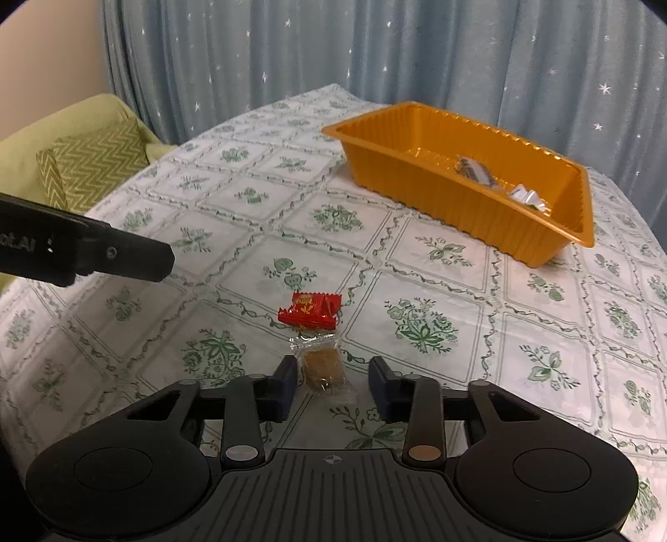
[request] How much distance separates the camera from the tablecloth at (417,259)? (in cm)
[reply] It's roughly 24.9 centimetres from the lens.
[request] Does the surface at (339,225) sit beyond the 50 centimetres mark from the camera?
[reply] No
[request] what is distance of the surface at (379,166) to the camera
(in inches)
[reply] The depth is 11.2 inches.
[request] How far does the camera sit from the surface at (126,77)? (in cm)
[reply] 85.7 centimetres from the camera.
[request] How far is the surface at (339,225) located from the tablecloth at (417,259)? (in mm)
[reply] ~77 millimetres
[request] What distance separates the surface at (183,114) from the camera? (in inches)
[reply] Close to 37.8 inches.
